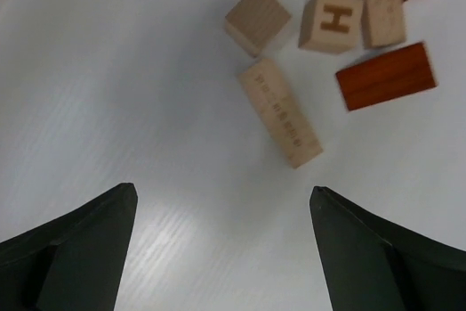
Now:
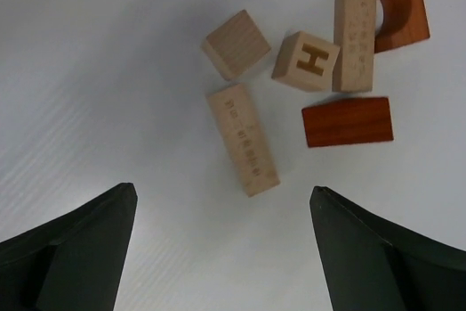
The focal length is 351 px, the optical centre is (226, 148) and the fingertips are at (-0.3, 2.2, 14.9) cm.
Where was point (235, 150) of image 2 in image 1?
[272, 124]
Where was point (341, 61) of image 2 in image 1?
[368, 16]
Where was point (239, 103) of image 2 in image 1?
[269, 77]
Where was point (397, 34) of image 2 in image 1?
out of view
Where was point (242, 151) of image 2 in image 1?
[279, 123]
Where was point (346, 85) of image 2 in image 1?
[377, 40]
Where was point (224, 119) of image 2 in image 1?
[256, 95]
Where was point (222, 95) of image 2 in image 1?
[251, 72]
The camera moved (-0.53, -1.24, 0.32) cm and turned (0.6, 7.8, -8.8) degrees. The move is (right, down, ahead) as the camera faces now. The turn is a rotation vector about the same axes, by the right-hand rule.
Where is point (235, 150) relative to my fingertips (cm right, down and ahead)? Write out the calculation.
Match in image 1: (272, 124)
Lens distortion: small
Corrected for the turn = (272, 124) rotated by (-0.6, -7.8, 8.8) degrees = (227, 131)
Parallax in y = 131 − 150 = -19 px
Pixels from centre = 131 − 148 = -17 px
Depth = (focal length × move down − pixels from centre × move ahead) / parallax = (351 × (-1.24) − (-17) × 0.32) / (-19) = (-435.24 − (-5.44)) / (-19) = -429.8 / (-19) = 22.6 cm
Right of the camera = (x − centre x) × depth / focal length = (235 − 226) × 22.6 / 351 = 0.6 cm
Down from the camera = (y − centre y) × depth / focal length = (150 − 148) × 22.6 / 351 = 0.1 cm
From the fingertips = (right, down, depth) − fingertips = (0.6, 0.1, 22.6) − (-0.3, 2.2, 14.9) = (0.9, -2.1, 7.7) cm
Between the fingers? no
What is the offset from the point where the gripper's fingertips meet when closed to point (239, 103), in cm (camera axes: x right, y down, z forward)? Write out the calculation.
Match in image 1: (269, 77)
Lens distortion: small
Corrected for the turn = (269, 77) rotated by (-0.6, -7.8, 8.8) degrees = (231, 85)
Parallax in y = 85 − 103 = -18 px
Pixels from centre = 85 − 148 = -63 px
Depth = (focal length × move down − pixels from centre × move ahead) / parallax = (351 × (-1.24) − (-63) × 0.32) / (-18) = (-435.24 − (-20.16)) / (-18) = -415.08 / (-18) = 23.1 cm
Right of the camera = (x − centre x) × depth / focal length = (239 − 226) × 23.1 / 351 = 0.9 cm
Down from the camera = (y − centre y) × depth / focal length = (103 − 148) × 23.1 / 351 = -3.0 cm
From the fingertips = (right, down, depth) − fingertips = (0.9, -3.0, 23.1) − (-0.3, 2.2, 14.9) = (1.2, -5.2, 8.2) cm
Between the fingers? no
